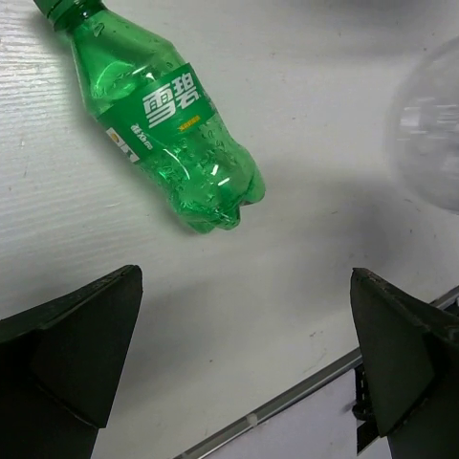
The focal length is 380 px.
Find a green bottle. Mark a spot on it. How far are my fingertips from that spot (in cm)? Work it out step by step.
Where the fingertips would meet: pixel (244, 275), depth ≈ 14.9 cm
Green bottle: pixel (146, 96), depth ≈ 19.1 cm
Ahead = object depth - fingertip depth = 19.1 - 14.9 = 4.2 cm
Right of the fingertips ≈ -5.1 cm
Down from the fingertips ≈ -8.7 cm
Straight-line distance = √(ahead² + right² + down²) = √(4.2² + (-5.1)² + (-8.7)²) = 10.9 cm
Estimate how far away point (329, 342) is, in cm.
37.9
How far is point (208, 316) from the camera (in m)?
0.296
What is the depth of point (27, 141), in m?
0.212
